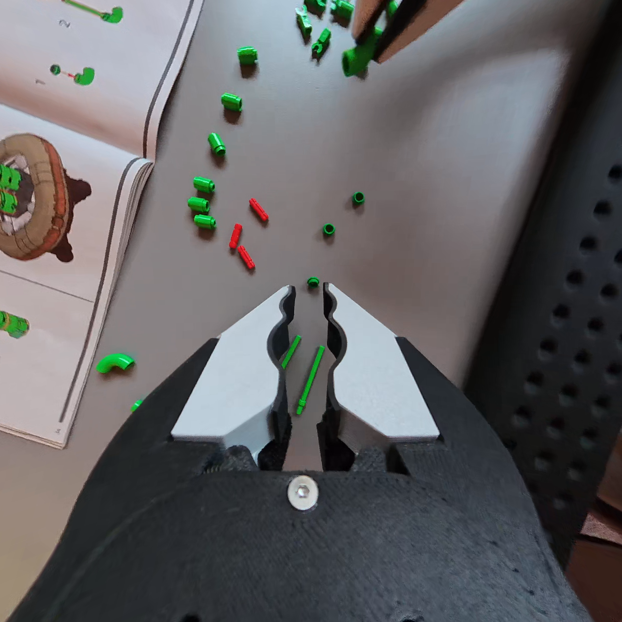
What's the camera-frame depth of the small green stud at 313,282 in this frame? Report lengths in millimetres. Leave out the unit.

168

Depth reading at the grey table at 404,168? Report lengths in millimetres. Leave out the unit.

169

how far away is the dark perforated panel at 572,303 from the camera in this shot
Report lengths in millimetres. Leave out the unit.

156

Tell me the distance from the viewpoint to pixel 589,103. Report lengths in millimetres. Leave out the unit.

156

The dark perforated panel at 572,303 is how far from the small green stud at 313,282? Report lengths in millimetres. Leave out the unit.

156

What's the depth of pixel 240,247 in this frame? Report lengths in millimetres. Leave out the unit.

165

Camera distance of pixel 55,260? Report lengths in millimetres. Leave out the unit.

162

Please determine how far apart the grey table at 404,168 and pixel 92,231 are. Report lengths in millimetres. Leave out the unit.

198

